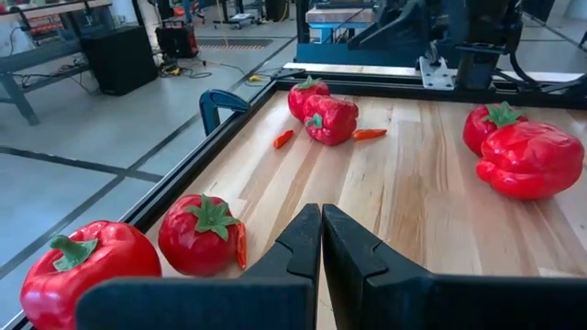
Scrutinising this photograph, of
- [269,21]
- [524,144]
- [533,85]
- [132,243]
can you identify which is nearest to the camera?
[132,243]

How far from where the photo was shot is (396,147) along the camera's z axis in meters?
0.411

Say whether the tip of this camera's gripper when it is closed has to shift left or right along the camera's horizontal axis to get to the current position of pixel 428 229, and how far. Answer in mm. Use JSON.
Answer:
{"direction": "right", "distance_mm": 119}

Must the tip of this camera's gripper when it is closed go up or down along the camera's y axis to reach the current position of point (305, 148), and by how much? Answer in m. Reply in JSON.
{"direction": "up", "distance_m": 0.045}

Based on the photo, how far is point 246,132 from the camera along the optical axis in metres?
0.470

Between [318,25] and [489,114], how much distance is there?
1298mm

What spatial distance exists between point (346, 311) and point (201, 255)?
7.03 inches

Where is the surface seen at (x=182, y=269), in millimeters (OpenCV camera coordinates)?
(-90, 81, 234)

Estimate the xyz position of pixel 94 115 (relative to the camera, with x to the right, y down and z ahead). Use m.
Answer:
(-1.852, -0.483, 2.705)

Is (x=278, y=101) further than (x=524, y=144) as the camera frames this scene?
Yes

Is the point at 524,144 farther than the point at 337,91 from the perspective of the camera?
No

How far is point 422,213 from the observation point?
30.7 centimetres

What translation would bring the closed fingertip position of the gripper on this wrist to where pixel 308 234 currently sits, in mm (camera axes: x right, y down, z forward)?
(-7, -2, -31)

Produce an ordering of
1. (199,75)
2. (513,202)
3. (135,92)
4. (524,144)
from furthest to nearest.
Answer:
(199,75), (135,92), (513,202), (524,144)

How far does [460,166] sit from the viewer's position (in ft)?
1.203

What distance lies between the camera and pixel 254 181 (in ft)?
1.206

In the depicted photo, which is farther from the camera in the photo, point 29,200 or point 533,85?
point 29,200

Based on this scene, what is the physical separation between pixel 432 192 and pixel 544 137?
11.4 cm

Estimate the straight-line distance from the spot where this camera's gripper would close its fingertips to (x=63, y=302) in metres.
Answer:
0.172

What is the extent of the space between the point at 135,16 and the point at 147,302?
4360 mm

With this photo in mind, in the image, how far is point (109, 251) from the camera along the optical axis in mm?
192

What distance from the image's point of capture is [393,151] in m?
0.401

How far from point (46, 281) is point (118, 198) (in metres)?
1.754

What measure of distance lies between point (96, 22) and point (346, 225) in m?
4.079

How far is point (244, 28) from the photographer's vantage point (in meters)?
5.252

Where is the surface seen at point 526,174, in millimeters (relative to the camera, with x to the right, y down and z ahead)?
(223, 7, 283)

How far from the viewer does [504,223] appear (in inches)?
11.34
